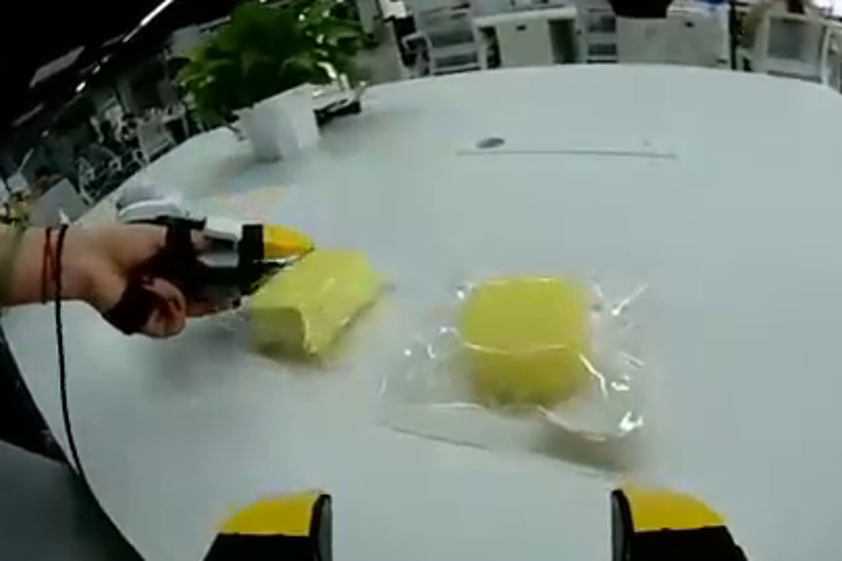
Q: Sweeping a ruler's edge bottom-to-top across the picture, which object does it meet first, the square yellow silicone block at (308, 302) or the green plant?
A: The square yellow silicone block
Q: Which would use up less space in a suitcase: the green plant or the round yellow silicone block at (520, 323)?
A: The round yellow silicone block
Q: If I drag the round yellow silicone block at (520, 323) straight away from the green plant, which way does it move in the image, left or right?
A: Right
Q: Nudging the green plant so it sits further from the image's vertical centre line means moving it which way, right or left?
A: Left
Q: True or false: the round yellow silicone block at (520, 323) is not smaller than the green plant in real life?
A: False
Q: Discarding the one that sits higher in the picture, which of the round yellow silicone block at (520, 323) or the green plant is kept?
A: The round yellow silicone block
